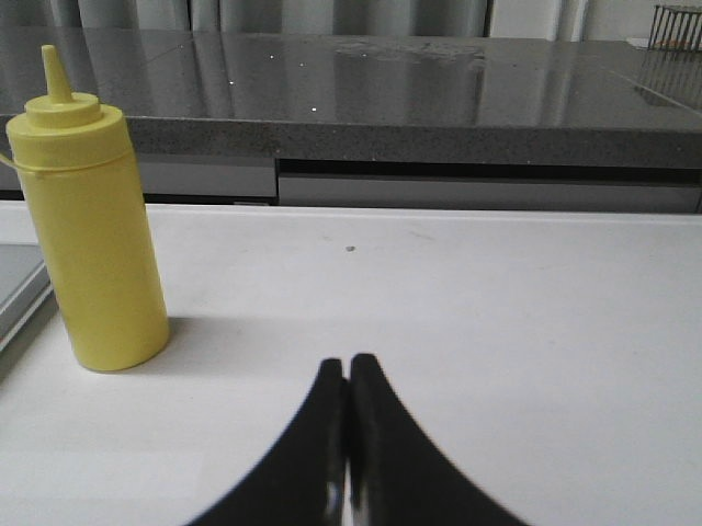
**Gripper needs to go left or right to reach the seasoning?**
The seasoning lies to the gripper's left.

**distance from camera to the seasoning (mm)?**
The distance from the camera to the seasoning comes out to 304mm.

